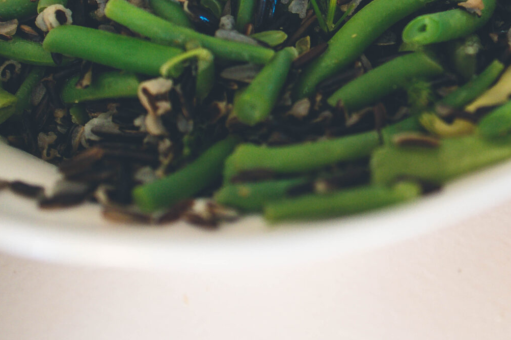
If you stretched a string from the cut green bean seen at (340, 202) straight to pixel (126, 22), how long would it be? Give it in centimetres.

~8.4 cm

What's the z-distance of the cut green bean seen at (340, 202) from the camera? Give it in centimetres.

~25.7 cm

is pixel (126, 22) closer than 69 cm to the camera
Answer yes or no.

Yes

